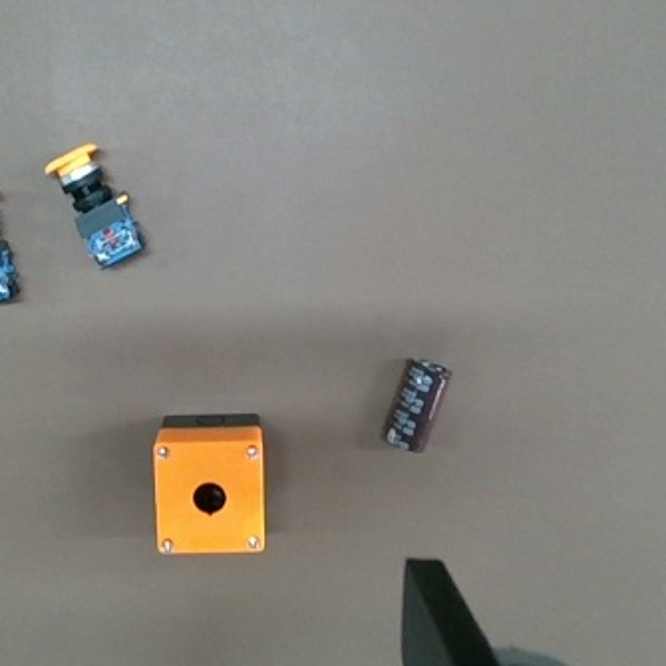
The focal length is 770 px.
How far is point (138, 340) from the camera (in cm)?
55.7
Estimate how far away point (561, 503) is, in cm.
57.4
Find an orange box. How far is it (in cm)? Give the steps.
Location: (211, 454)
Opposite edges: (207, 415), (210, 550)
Size in the image = sqrt((210 - 207)**2 + (550 - 415)**2) = 135 px
Physical size ~ 9.1 cm
Distance = focal length * physical size / size in the image = 770 * 9.1 / 135 = 51.9 cm
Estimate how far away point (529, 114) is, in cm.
53.1
